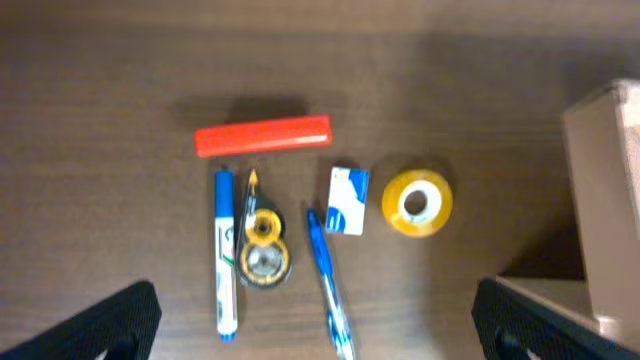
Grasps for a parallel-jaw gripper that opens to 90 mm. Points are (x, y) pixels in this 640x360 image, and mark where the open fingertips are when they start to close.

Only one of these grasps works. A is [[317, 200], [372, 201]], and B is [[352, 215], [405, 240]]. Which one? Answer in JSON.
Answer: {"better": "A", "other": "finger_hits_object"}

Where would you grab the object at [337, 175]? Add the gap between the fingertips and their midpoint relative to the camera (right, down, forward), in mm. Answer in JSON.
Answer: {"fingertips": [[315, 197], [374, 203]], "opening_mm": 52, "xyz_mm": [21, 17, 283]}

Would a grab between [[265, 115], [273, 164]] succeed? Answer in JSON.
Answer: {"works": true}

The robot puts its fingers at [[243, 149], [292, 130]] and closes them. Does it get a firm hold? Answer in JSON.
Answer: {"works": false, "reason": "too_narrow"}

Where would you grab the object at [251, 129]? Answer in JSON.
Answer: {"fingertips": [[264, 114], [271, 166]]}

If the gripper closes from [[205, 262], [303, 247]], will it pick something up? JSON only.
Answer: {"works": true}

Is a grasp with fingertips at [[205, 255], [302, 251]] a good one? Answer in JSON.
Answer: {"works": true}

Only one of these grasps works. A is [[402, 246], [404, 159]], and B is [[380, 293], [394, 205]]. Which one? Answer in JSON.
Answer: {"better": "A", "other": "finger_hits_object"}

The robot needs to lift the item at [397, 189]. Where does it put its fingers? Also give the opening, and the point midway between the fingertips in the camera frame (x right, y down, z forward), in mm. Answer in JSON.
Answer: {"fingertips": [[406, 245], [420, 159]], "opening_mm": 77, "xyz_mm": [81, 19, 286]}

